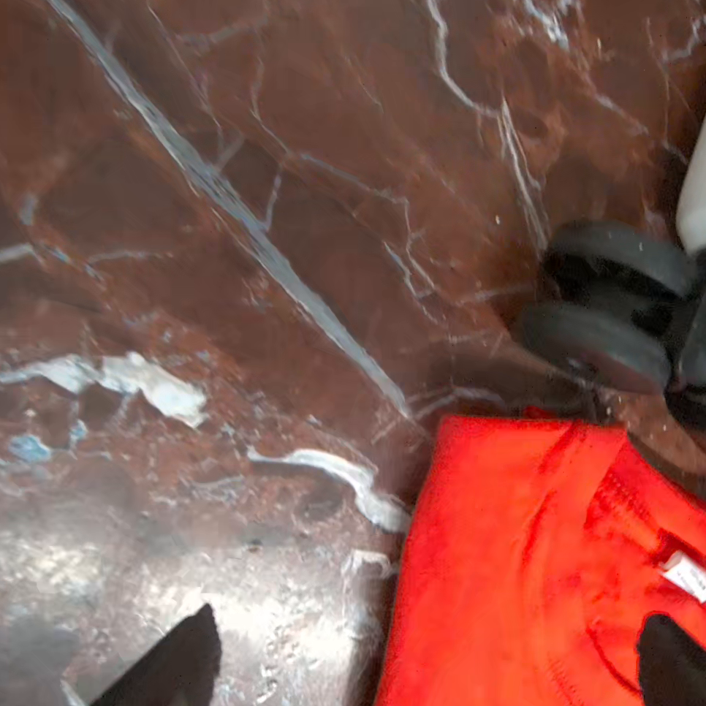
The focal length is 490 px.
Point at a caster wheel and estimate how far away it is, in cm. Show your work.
Position in the image: (586, 341)
Opposite edges: (516, 322), (671, 369)
Size in the image = √((671 - 516)² + (369 - 322)²) = 162 px
True size ≈ 5.3 cm
Depth = focal length × true size / size in the image = 490 × 5.3 / 162 = 16.0 cm
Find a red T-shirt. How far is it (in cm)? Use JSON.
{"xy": [552, 521], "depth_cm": 19.2}
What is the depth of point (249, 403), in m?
0.168
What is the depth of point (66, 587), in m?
0.153
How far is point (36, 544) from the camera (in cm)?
14.9
